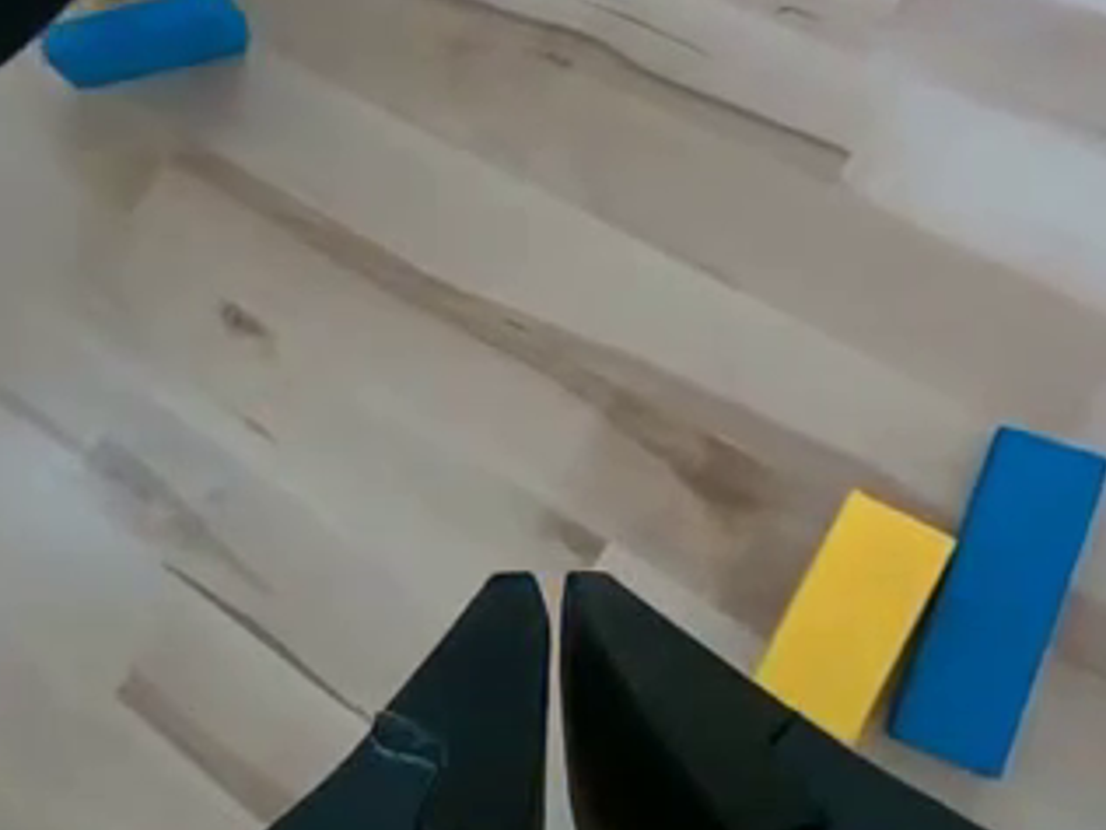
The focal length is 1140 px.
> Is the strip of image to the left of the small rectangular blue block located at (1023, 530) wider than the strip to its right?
Yes.
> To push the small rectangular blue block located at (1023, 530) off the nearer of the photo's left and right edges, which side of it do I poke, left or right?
Left.
